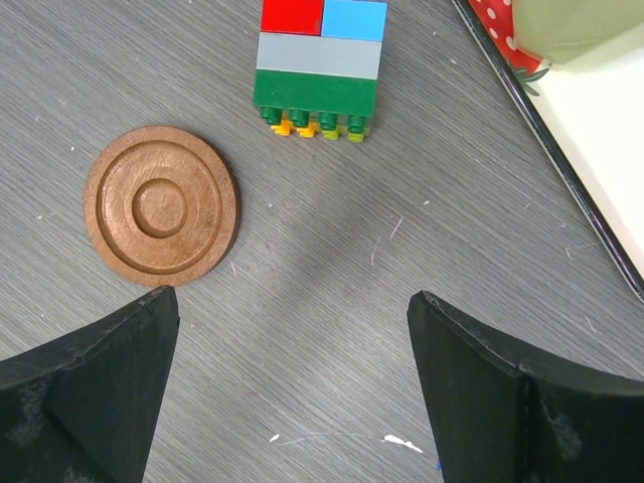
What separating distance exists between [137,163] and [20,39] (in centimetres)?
12.8

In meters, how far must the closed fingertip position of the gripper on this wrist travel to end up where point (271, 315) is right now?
0.157

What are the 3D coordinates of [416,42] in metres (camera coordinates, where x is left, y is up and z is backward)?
(-0.060, 0.128, -0.283)

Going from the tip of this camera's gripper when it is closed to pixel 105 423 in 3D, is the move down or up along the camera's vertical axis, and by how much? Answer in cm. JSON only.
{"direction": "down", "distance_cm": 2.0}

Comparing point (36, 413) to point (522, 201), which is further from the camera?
point (522, 201)

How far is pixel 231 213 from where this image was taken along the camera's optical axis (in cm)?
28.5

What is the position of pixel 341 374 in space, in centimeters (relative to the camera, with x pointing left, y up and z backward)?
(-1.3, -9.2, -30.0)

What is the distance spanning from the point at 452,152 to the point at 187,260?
18.8cm

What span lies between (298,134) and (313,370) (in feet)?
0.531

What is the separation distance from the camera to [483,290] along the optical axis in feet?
0.953

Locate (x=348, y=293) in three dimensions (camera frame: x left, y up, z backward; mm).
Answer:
(-18, -35, -296)

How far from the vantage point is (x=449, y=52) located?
11.10 inches

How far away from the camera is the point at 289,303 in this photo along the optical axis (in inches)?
11.78

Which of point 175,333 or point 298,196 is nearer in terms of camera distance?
point 175,333

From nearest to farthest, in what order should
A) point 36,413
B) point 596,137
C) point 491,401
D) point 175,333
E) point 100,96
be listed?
point 36,413, point 491,401, point 175,333, point 596,137, point 100,96

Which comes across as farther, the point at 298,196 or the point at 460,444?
the point at 298,196

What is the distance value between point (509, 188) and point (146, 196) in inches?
9.49

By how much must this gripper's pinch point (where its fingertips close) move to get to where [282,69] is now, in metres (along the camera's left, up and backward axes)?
(0.010, 0.109, -0.078)

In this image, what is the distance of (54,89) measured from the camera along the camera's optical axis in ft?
0.982

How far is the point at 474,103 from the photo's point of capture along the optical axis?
0.929 feet

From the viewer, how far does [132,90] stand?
296mm

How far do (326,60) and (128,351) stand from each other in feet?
0.584

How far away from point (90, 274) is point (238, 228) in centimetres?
11.6

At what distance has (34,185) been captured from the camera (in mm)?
305

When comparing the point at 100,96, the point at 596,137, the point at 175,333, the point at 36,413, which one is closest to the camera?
the point at 36,413

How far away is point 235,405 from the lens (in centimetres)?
30.6

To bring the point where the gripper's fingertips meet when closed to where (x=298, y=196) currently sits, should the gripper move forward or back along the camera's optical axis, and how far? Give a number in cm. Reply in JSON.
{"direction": "forward", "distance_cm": 14.5}
